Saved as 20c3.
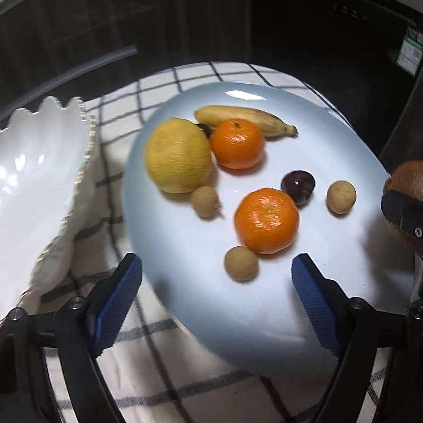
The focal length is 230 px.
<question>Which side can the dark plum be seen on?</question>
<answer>Right.</answer>
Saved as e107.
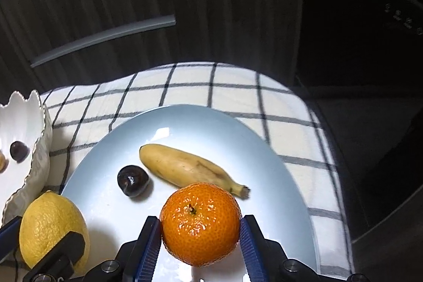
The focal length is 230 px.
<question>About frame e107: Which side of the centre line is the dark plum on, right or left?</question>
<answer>Left.</answer>
